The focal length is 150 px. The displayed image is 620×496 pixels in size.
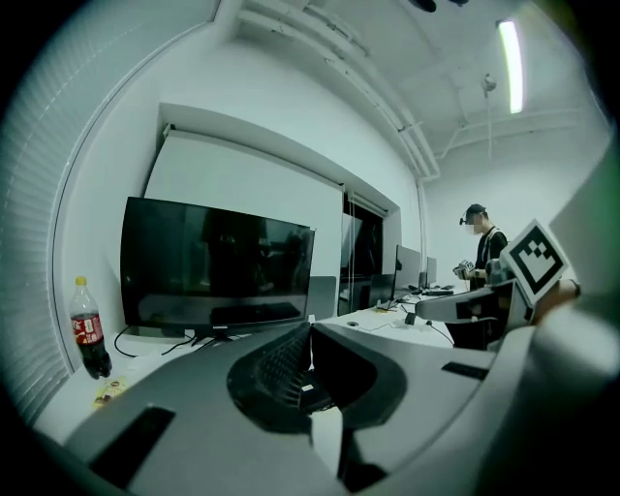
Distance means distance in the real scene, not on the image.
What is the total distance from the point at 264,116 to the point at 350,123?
0.948 meters

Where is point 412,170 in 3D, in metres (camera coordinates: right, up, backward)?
(1.919, 1.459, -2.211)

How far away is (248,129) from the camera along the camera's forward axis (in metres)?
0.656

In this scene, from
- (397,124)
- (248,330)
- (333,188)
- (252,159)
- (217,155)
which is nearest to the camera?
(248,330)

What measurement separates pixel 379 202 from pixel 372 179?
0.355 m

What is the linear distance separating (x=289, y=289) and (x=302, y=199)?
26.41 inches

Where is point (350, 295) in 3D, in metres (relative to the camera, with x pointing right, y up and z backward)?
(0.397, -0.457, -1.358)

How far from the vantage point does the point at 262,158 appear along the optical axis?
32.11 inches

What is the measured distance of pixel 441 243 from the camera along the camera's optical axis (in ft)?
6.635

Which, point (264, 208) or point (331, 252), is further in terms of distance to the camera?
point (331, 252)

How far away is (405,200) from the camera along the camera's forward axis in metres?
1.761

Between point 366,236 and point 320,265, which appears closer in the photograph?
point 320,265

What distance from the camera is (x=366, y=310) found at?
95.2 centimetres

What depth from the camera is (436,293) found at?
1275 mm

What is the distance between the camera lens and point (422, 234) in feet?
6.996

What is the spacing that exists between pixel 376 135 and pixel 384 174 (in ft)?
2.009

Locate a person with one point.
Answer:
[482,255]

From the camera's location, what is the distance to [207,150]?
2.072ft
